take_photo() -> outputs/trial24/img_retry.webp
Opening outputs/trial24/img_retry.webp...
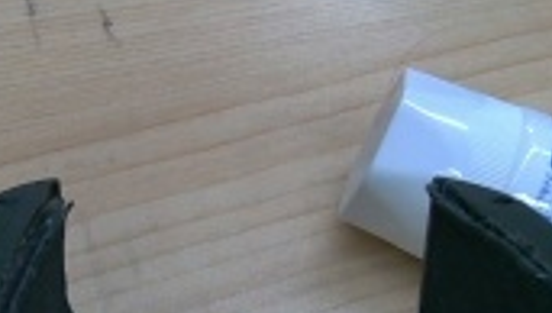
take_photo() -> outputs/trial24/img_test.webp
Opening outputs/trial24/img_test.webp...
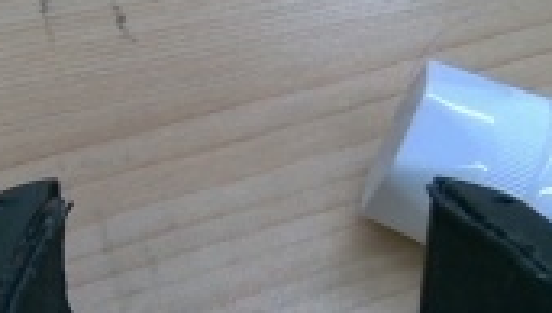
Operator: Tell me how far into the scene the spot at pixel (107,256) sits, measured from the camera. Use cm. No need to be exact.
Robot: 16
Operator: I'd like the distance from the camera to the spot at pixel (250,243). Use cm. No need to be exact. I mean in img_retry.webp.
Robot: 17
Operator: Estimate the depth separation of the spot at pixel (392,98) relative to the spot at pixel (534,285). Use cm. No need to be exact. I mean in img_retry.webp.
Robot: 8
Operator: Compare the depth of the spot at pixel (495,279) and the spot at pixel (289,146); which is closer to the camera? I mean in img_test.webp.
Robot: spot at pixel (495,279)
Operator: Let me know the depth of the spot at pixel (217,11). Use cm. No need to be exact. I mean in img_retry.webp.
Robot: 22
